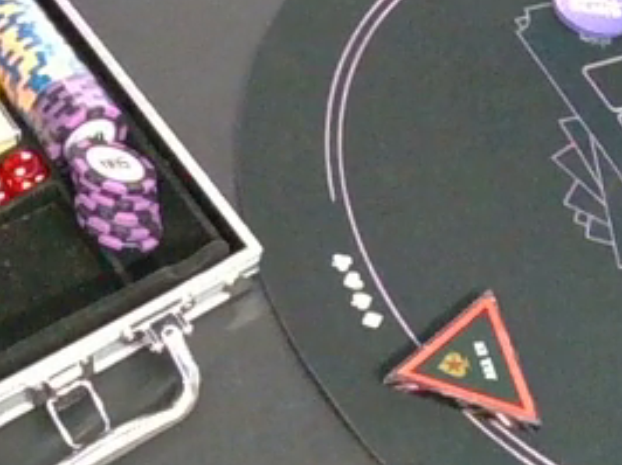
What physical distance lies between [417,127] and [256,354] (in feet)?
0.525

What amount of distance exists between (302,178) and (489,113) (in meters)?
0.113

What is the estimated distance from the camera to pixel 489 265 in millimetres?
453

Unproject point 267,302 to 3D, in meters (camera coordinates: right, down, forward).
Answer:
(-0.020, 0.033, 0.425)

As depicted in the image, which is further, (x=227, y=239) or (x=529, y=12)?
(x=529, y=12)

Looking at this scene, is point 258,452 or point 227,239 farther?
point 227,239

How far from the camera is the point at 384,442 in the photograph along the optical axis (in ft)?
1.284

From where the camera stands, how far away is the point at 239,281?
41.3 centimetres

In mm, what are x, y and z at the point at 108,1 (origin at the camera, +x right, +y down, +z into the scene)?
(-113, -128, 518)

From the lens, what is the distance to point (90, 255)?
41.3cm

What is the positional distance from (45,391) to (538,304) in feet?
0.760

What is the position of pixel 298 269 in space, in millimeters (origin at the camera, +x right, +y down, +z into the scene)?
(-7, 18, 435)

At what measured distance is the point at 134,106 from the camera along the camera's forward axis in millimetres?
439

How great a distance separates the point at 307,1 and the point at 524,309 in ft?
0.715

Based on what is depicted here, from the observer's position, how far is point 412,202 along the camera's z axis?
468 millimetres

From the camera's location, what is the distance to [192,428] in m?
0.384

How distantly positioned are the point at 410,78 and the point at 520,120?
0.204 feet

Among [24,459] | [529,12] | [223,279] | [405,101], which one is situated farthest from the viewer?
[529,12]

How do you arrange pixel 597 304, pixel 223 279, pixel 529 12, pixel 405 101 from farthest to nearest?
pixel 529 12
pixel 405 101
pixel 597 304
pixel 223 279

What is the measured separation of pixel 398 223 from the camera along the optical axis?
459mm

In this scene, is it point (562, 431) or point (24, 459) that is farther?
point (562, 431)

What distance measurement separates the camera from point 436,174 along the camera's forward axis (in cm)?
48.0

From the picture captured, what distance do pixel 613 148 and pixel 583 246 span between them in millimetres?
69
